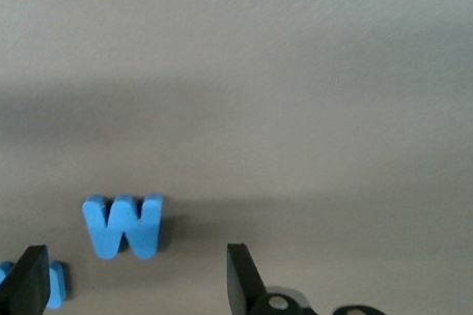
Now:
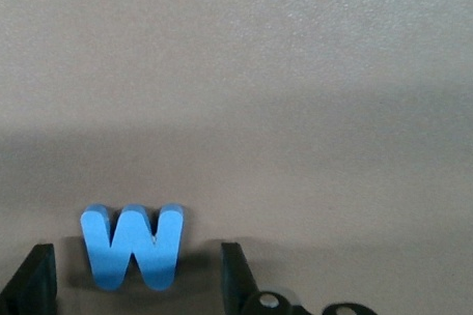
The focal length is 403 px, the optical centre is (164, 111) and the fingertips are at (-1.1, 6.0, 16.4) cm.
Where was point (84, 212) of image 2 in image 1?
[84, 202]
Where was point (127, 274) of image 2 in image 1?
[119, 249]
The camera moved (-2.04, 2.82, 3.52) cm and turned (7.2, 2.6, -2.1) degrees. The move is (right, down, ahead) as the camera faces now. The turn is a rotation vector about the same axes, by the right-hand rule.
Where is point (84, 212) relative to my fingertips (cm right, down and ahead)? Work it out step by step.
Match in image 1: (84, 202)
Lens distortion: small
Corrected for the turn = (84, 202) rotated by (-7.2, -2.6, 2.1) degrees = (57, 255)
Shift in y = 255 - 212 = 43 px
Pixels from centre = 255 - 111 = 144 px
Depth = (focal length × move down - pixels from centre × move ahead) / shift = (403 × 2.82 - 144 × 3.52) / 43 = (1136.46 - 506.88) / 43 = 629.58 / 43 = 14.6 cm
Right of the camera = (x - centre x) × depth / focal length = (84 - 164) × 14.6 / 403 = -2.9 cm
Down from the camera = (y - centre y) × depth / focal length = (212 - 111) × 14.6 / 403 = 3.7 cm
Offset = (right, down, depth) - fingertips = (-2.9, 3.7, 14.6) - (-1.1, 6.0, 16.4) = (-1.8, -2.3, -1.8) cm
Between the fingers? no
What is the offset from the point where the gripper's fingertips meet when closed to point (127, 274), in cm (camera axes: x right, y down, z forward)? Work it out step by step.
Match in image 1: (119, 249)
Lens distortion: small
Corrected for the turn = (119, 249) rotated by (-7.2, -2.6, 2.1) degrees = (91, 307)
Shift in x = 91 - 127 = -36 px
Pixels from centre = 91 - 164 = -73 px
Depth = (focal length × move right - pixels from centre × move ahead) / shift = (403 × (-2.04) - (-73) × 3.52) / (-36) = (-822.12 - (-256.96)) / (-36) = -565.16 / (-36) = 15.7 cm
Right of the camera = (x - centre x) × depth / focal length = (127 - 164) × 15.7 / 403 = -1.4 cm
Down from the camera = (y - centre y) × depth / focal length = (274 - 111) × 15.7 / 403 = 6.4 cm
Offset = (right, down, depth) - fingertips = (-1.4, 6.4, 15.7) - (-1.1, 6.0, 16.4) = (-0.3, 0.4, -0.7) cm
Between the fingers? yes
